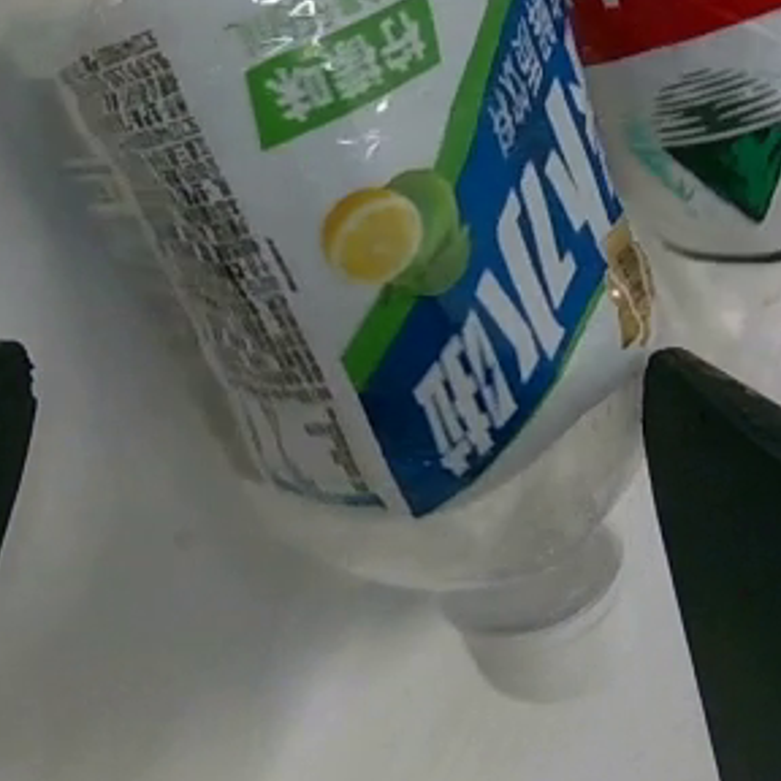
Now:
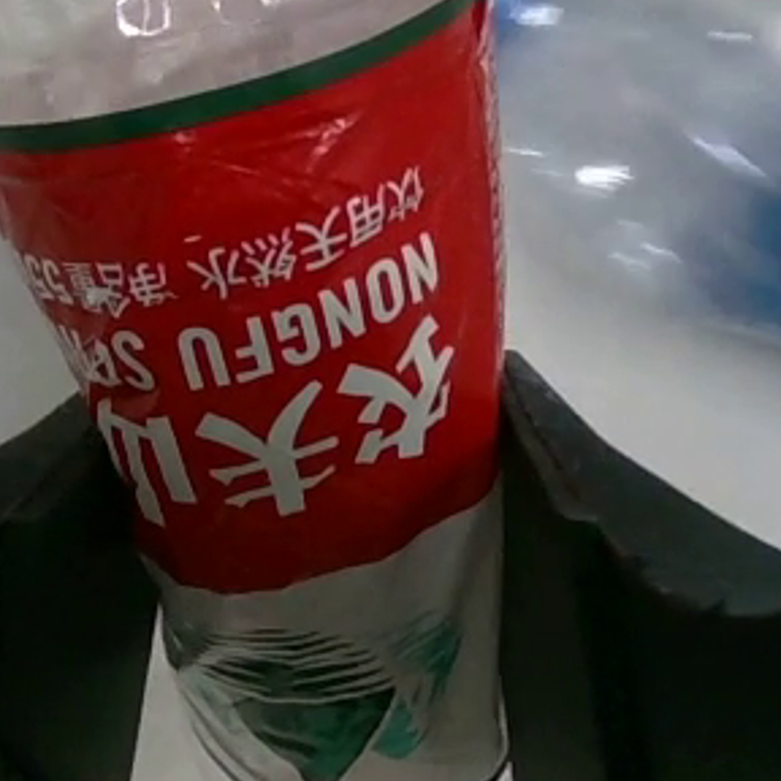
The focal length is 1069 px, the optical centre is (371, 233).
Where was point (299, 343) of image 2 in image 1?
moved
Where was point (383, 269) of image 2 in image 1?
moved
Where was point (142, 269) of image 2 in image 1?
moved
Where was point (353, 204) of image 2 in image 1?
moved
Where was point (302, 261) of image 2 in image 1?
moved
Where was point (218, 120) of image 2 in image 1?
moved
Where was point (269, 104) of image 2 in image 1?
moved
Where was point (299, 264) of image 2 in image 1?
moved
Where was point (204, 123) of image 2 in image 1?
moved
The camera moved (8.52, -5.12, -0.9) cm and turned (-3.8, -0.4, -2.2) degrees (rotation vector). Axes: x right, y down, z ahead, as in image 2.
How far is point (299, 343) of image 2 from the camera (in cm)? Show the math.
Same point in image 1: it moved, so can't triangulate
Estimated depth ≈ 7.8 cm
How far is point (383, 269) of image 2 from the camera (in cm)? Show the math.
Same point in image 1: it moved, so can't triangulate
Estimated depth ≈ 7.8 cm
